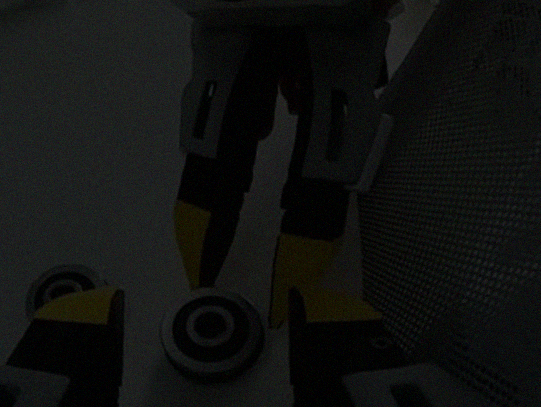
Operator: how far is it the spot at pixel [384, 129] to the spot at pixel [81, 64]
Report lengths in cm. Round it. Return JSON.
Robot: {"value_cm": 38}
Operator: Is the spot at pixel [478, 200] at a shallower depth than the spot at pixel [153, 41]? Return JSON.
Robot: {"value": true}
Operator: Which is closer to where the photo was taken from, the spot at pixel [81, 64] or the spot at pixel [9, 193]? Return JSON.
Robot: {"value": "spot at pixel [9, 193]"}
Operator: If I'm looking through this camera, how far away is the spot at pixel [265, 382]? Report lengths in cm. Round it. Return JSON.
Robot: {"value_cm": 14}
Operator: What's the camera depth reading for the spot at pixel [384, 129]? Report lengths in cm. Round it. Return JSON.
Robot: {"value_cm": 12}
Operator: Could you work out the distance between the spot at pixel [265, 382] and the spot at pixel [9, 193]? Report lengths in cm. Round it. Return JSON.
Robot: {"value_cm": 21}
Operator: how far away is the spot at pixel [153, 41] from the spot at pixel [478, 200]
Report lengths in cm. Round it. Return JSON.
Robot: {"value_cm": 41}
